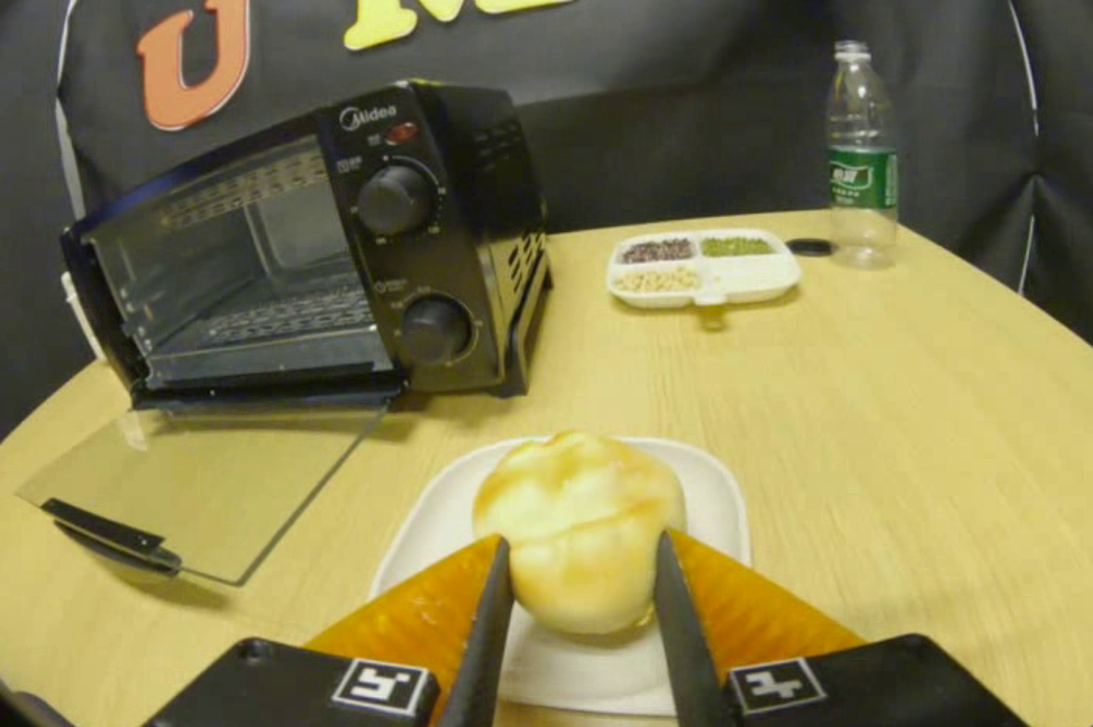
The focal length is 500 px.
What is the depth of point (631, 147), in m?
0.61
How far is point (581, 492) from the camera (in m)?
0.14
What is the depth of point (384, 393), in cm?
27.1
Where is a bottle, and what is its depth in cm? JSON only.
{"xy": [859, 109], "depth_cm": 30.7}
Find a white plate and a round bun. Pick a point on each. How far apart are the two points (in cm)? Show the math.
White plate: at (734, 276), depth: about 37.4 cm
Round bun: at (581, 495), depth: about 14.0 cm
Offset in the image plane: about 16.4 cm
Depth offset = 37.4 - 14.0 = 23.4 cm
Total distance = sqrt(offset in the image plane^2 + depth offset^2) = sqrt(16.4^2 + 23.4^2) = 28.6 cm
